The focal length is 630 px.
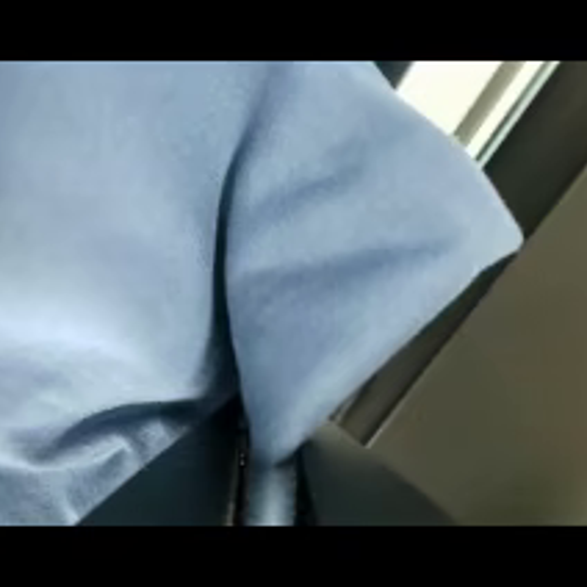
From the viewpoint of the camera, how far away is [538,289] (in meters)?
0.31

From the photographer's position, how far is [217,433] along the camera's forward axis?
5.36 inches

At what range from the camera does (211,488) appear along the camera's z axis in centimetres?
11.3

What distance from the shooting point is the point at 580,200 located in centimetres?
29.3

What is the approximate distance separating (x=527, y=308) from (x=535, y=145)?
87 mm

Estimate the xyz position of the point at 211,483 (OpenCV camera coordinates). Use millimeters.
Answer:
(-15, 35, 114)

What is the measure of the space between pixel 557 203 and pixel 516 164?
0.04 metres

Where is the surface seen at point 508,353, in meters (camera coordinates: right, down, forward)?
(0.109, 0.031, 0.331)

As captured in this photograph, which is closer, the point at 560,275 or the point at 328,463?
the point at 328,463

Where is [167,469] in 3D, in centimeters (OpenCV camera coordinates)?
(-2.3, 3.3, 11.6)

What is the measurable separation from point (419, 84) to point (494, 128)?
1.63 inches

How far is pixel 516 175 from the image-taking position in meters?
0.27

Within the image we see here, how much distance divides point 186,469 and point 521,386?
27.2cm

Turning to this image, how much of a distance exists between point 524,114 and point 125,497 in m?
0.22

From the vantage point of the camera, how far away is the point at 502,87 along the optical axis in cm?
24.7

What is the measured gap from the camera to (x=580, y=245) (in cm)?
30.7

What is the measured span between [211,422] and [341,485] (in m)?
0.04

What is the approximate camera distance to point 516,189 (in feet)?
0.90

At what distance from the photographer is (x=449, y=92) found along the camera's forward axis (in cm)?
23.9

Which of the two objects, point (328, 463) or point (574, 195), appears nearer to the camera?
point (328, 463)

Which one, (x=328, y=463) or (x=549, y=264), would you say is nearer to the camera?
(x=328, y=463)
